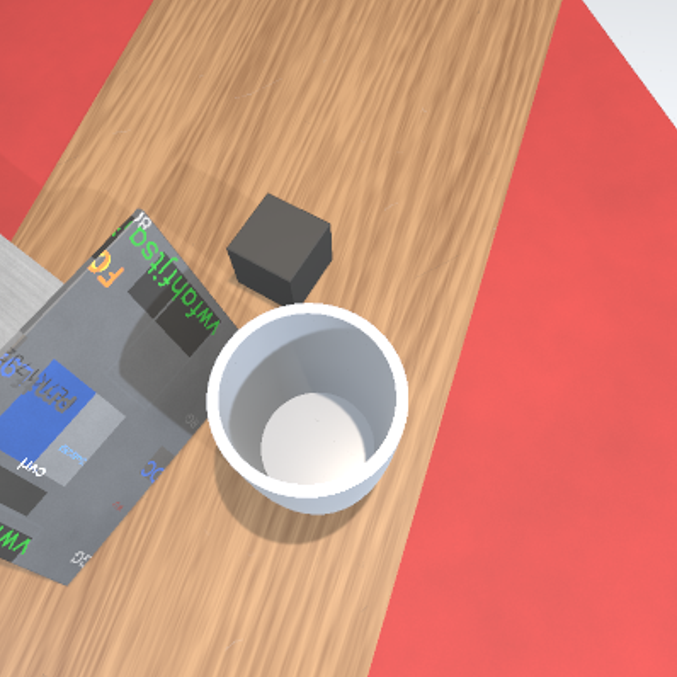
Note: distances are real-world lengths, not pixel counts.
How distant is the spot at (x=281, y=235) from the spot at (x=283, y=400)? 7.2 cm
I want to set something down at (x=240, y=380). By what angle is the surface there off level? 89 degrees
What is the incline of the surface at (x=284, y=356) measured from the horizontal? 88 degrees
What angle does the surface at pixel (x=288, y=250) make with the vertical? 90 degrees
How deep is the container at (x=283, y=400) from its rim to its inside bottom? 7.6 cm
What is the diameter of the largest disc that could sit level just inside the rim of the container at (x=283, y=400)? 5.5 cm
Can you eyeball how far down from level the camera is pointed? 68 degrees
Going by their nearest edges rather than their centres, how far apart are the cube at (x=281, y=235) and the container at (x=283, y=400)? 3.4 cm
